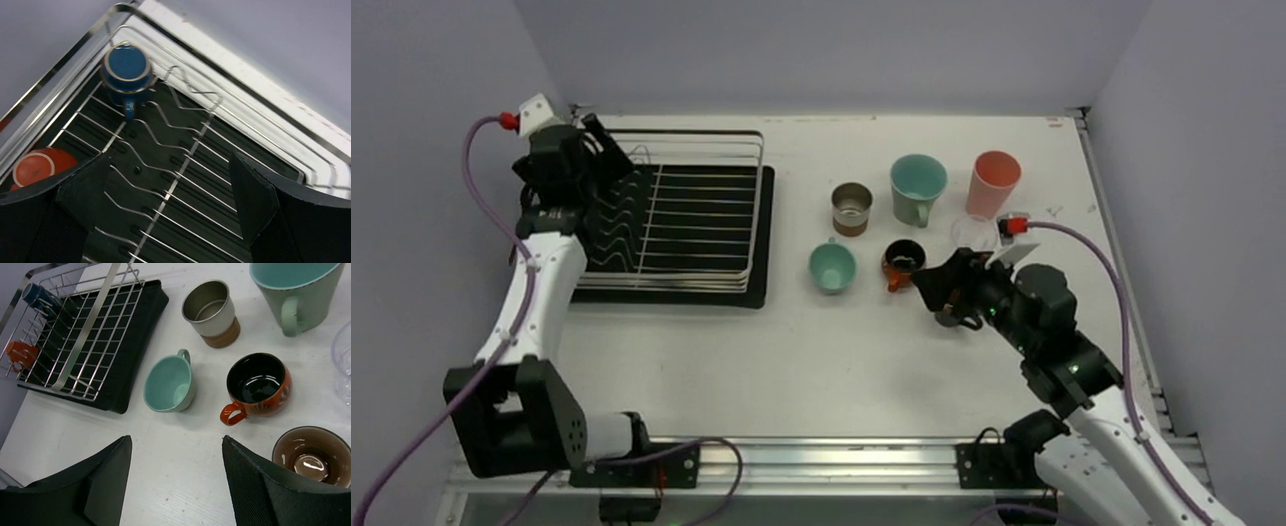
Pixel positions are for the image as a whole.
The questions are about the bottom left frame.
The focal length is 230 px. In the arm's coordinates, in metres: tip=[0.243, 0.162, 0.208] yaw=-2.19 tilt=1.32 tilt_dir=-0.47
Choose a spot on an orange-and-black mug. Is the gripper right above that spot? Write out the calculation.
Orange-and-black mug: pixel (257, 385)
Where the gripper would land: (251, 469)
Offset right in the picture ≈ 0.028 m
Offset up in the picture ≈ 0.111 m
Picture right, in the arm's axes = (cos(yaw), sin(yaw)) = (cos(-2.19), sin(-2.19)) = (-0.580, -0.814)
Picture up, in the arm's axes = (-sin(yaw), cos(yaw)) = (0.814, -0.580)
Move = offset right · picture right + offset up · picture up = 0.028 · (-0.580, -0.814) + 0.111 · (0.814, -0.580) = (0.074, -0.087) m
Goal = tip + move = (0.243, 0.162) + (0.074, -0.087) = (0.317, 0.075) m
Length of the move = √(0.074² + (-0.087)²) = 0.114 m
Lined up (within 0.02 m)? 0.114 ≥ 0.02, so no
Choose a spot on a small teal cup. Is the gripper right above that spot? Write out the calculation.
Small teal cup: pixel (170, 385)
Where the gripper would land: (251, 469)
Offset right in the picture ≈ -0.116 m
Offset up in the picture ≈ 0.147 m
Picture right, in the arm's axes = (cos(yaw), sin(yaw)) = (cos(-2.19), sin(-2.19)) = (-0.580, -0.814)
Picture up, in the arm's axes = (-sin(yaw), cos(yaw)) = (0.814, -0.580)
Move = offset right · picture right + offset up · picture up = -0.116 · (-0.580, -0.814) + 0.147 · (0.814, -0.580) = (0.187, 0.009) m
Goal = tip + move = (0.243, 0.162) + (0.187, 0.009) = (0.430, 0.171) m
Length of the move = √(0.187² + 0.009²) = 0.187 m
Lined up (within 0.02 m)? 0.187 ≥ 0.02, so no
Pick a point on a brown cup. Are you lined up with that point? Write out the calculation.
Brown cup: pixel (313, 458)
Where the gripper would land: (251, 469)
Offset right in the picture ≈ 0.076 m
Offset up in the picture ≈ 0.006 m
Picture right, in the arm's axes = (cos(yaw), sin(yaw)) = (cos(-2.19), sin(-2.19)) = (-0.580, -0.814)
Picture up, in the arm's axes = (-sin(yaw), cos(yaw)) = (0.814, -0.580)
Move = offset right · picture right + offset up · picture up = 0.076 · (-0.580, -0.814) + 0.006 · (0.814, -0.580) = (-0.039, -0.065) m
Goal = tip + move = (0.243, 0.162) + (-0.039, -0.065) = (0.204, 0.097) m
Length of the move = √((-0.039)² + (-0.065)²) = 0.076 m
Lined up (within 0.02 m)? 0.076 ≥ 0.02, so no
